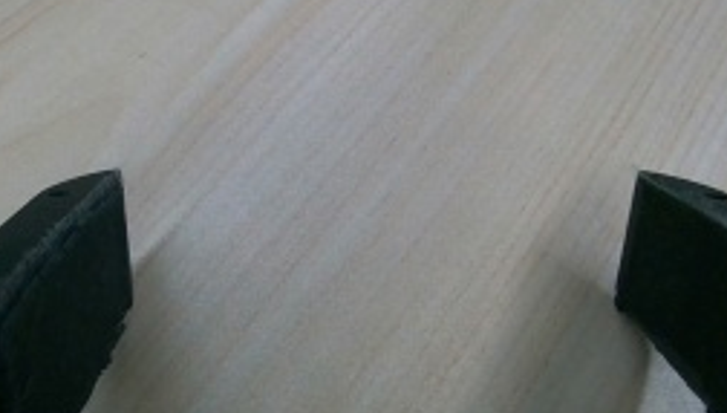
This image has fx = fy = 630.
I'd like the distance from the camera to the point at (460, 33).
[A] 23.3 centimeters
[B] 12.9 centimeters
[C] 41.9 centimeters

B

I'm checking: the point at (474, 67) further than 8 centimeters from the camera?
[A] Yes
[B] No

A

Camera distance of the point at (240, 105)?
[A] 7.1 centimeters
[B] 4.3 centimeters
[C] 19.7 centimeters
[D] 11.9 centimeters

D

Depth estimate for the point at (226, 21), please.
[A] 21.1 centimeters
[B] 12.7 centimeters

B

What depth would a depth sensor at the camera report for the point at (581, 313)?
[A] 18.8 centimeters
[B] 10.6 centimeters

B

